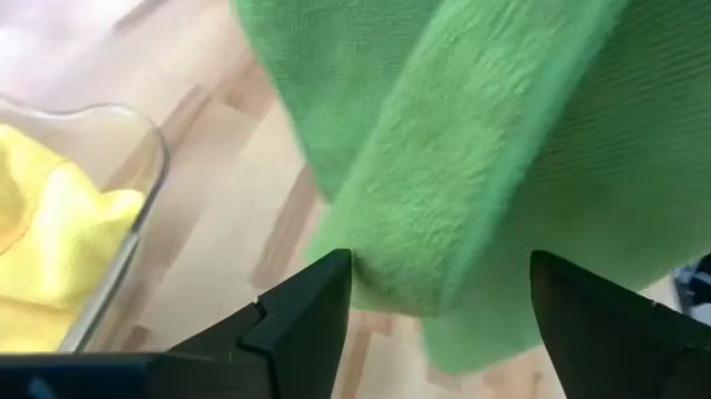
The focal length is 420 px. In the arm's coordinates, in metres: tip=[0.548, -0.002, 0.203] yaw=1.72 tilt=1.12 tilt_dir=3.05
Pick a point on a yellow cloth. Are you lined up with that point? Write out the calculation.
Yellow cloth: pixel (57, 224)
Where the gripper would land if lowered straight down: (441, 267)
Gap right in the image ≈ -0.120 m
Gap up in the image ≈ 0.047 m
Image right, in the arm's axes = (cos(yaw), sin(yaw)) = (cos(1.72), sin(1.72)) = (-0.149, 0.989)
Image up, in the arm's axes = (-sin(yaw), cos(yaw)) = (-0.989, -0.149)
Move = gap right · image right + gap up · image up = -0.120 · (-0.149, 0.989) + 0.047 · (-0.989, -0.149) = (-0.029, -0.126) m
Goal = tip + move = (0.548, -0.002) + (-0.029, -0.126) = (0.519, -0.128) m
Distance to move = √((-0.029)² + (-0.126)²) = 0.129 m
Lined up (within 0.02 m)? 0.129 ≥ 0.02, so no
